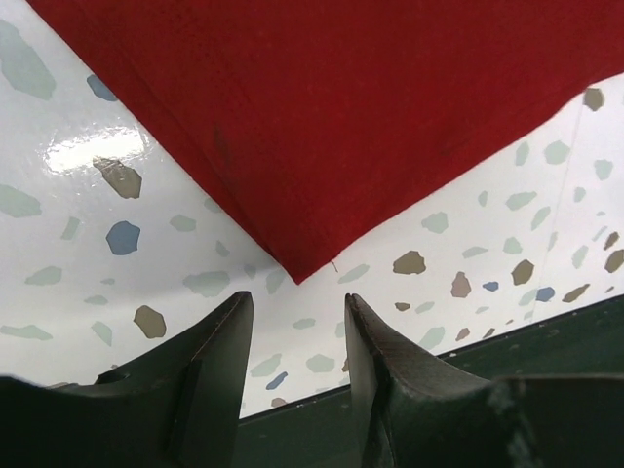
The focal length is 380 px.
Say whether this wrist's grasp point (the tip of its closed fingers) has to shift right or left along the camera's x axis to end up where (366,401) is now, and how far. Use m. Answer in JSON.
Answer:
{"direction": "right", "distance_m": 0.019}

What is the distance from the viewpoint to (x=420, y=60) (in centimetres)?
14.1

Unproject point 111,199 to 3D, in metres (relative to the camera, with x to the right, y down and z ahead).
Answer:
(-0.076, -0.014, 0.140)

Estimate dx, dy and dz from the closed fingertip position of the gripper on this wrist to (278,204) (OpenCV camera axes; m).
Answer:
(-0.008, -0.038, 0.008)

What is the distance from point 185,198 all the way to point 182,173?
0.010m

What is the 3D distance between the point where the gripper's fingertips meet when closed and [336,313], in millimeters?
57

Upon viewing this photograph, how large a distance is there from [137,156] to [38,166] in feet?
0.105

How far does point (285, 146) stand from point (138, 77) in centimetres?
5.4

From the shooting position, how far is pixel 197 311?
0.176 meters

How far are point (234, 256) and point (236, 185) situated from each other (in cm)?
3.4

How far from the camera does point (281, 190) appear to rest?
154mm

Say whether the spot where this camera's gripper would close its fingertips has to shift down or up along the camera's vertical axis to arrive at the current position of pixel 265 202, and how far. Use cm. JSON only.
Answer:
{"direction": "up", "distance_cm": 3.9}

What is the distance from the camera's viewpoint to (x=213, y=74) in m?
0.126

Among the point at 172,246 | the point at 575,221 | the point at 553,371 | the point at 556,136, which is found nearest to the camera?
the point at 172,246

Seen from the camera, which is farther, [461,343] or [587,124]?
[461,343]

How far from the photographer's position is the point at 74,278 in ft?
0.499

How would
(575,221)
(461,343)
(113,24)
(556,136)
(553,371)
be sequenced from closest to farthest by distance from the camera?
(113,24) < (556,136) < (575,221) < (461,343) < (553,371)

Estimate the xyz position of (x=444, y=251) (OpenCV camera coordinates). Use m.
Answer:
(0.065, 0.007, 0.196)

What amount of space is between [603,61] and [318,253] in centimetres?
14.6

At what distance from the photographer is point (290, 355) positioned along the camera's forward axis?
207mm

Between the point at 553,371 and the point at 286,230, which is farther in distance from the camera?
the point at 553,371

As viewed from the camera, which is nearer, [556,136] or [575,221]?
[556,136]

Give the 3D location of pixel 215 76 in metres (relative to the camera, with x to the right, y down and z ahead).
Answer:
(-0.034, -0.054, 0.127)

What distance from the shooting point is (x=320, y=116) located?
0.466 feet

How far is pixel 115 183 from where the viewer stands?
0.137m

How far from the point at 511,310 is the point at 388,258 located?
10.5cm

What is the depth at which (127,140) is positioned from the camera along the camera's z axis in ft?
0.429
